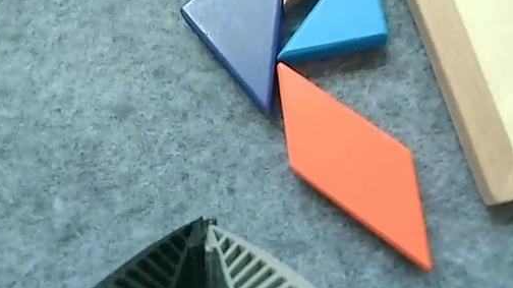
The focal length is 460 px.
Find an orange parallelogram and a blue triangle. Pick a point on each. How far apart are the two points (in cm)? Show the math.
Orange parallelogram: pixel (356, 164), depth: about 13.5 cm
Blue triangle: pixel (234, 15), depth: about 15.0 cm
Difference in the image plane: about 6.0 cm
Depth difference = 15.0 - 13.5 = 1.5 cm
Total distance = sqrt(difference in the image plane^2 + depth difference^2) = sqrt(6.0^2 + 1.5^2) = 6.2 cm
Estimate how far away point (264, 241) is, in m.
0.146
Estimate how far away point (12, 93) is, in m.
0.175
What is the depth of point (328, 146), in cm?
13.7
